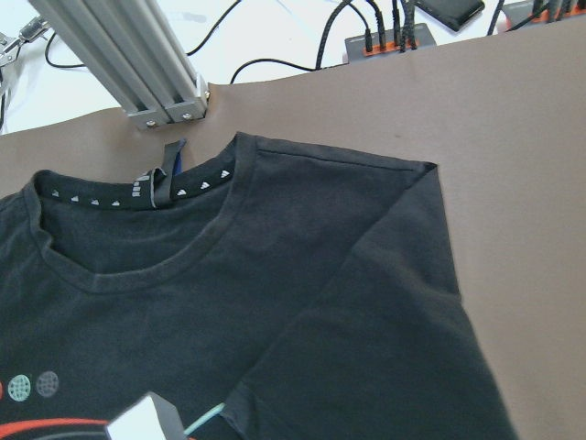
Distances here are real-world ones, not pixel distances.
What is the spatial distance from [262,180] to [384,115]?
0.11 m

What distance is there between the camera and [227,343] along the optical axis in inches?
11.63

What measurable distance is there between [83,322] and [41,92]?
0.39 meters

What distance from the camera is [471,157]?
318 millimetres

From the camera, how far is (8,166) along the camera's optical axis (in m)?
0.39

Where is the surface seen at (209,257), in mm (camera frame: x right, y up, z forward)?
(-64, -29, 319)

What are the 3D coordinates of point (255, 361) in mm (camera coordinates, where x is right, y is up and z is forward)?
(-27, -97, 288)

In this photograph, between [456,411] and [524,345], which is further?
[524,345]

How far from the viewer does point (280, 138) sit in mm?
352

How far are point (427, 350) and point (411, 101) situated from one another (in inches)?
7.67

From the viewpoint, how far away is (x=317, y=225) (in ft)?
1.03

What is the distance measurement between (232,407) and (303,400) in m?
0.05

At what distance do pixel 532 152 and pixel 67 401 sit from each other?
1.251 ft

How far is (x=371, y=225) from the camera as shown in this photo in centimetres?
30.7

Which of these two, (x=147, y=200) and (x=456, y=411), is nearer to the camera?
(x=456, y=411)

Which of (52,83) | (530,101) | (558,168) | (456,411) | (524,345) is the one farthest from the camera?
(52,83)

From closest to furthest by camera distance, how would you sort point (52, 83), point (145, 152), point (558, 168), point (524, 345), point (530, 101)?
point (524, 345)
point (558, 168)
point (530, 101)
point (145, 152)
point (52, 83)

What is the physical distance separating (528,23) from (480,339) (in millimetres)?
341

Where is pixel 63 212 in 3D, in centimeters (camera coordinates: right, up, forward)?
(-19.4, 0.5, 35.5)

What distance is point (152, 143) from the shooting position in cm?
36.8

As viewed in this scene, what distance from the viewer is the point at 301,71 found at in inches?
19.82

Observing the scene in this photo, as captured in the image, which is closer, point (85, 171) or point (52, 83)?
point (85, 171)

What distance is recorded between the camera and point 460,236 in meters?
0.30
